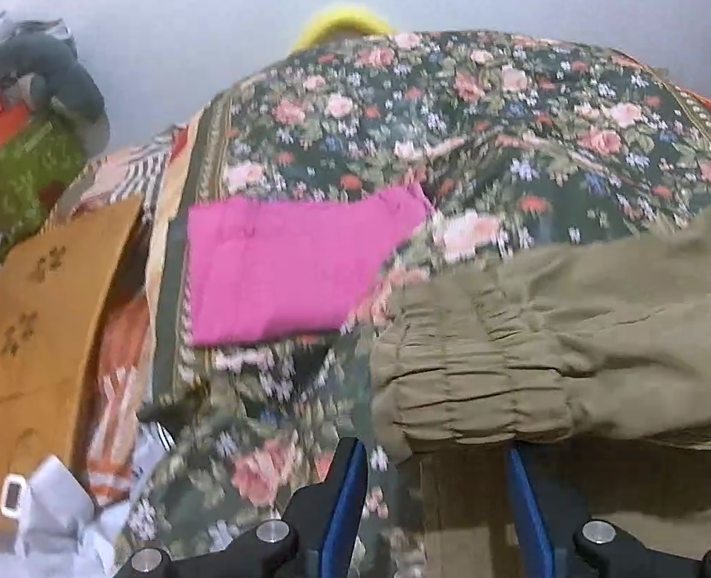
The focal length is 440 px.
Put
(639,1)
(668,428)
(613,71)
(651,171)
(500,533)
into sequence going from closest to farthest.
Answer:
(668,428), (500,533), (651,171), (613,71), (639,1)

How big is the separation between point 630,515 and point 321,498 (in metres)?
0.106

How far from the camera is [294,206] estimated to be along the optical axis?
18.33 inches

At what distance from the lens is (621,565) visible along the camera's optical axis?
0.050 metres

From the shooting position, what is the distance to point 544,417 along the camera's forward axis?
0.094m

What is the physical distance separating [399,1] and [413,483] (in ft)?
4.762

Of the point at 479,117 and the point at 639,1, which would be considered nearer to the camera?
the point at 479,117

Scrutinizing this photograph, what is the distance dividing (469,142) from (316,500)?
0.427m

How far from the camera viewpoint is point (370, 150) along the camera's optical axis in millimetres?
555

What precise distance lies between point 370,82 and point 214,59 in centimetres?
96.5

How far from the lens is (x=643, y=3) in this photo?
1.136 meters

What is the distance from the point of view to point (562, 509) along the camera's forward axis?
0.231 ft

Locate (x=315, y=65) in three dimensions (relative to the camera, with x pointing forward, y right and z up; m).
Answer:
(0.634, -0.078, 0.358)

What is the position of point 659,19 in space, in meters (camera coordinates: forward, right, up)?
(1.175, 1.122, 1.151)

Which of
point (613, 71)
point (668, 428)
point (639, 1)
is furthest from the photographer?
point (639, 1)

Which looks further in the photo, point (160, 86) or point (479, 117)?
point (160, 86)

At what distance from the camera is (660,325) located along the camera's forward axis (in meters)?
0.103

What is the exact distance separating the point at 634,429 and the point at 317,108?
59.0 centimetres

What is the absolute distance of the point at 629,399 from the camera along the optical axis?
0.093 meters

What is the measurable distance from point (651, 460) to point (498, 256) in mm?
184

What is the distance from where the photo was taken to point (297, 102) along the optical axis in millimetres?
592

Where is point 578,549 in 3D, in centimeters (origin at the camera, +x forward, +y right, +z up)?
(5.8, 3.8, -4.5)

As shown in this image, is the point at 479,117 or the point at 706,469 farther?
the point at 479,117
